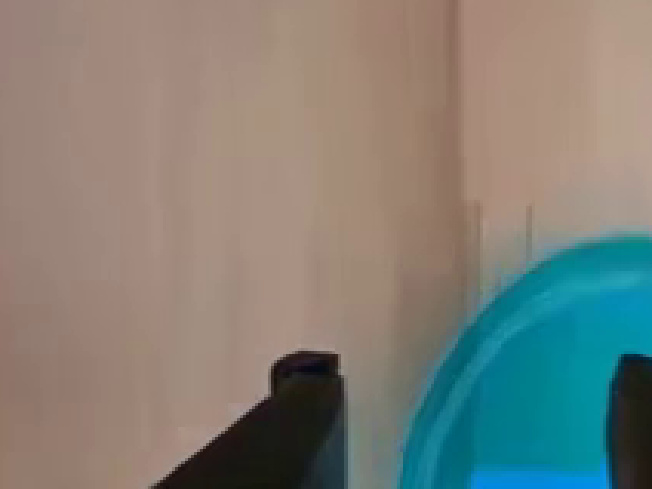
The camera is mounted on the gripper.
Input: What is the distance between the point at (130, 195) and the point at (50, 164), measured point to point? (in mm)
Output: 19 mm
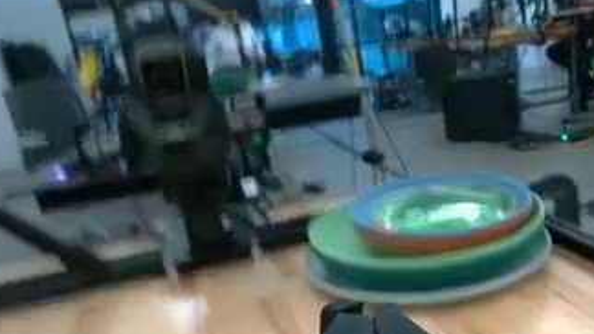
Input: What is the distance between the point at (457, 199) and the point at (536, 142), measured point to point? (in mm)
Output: 4612 mm
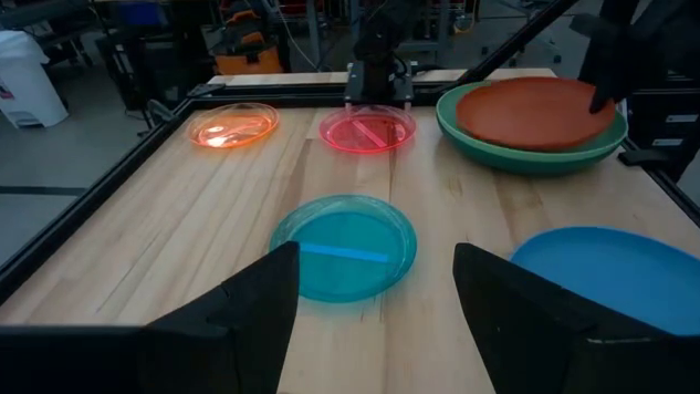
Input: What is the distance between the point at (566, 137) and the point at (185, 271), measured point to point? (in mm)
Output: 501 mm
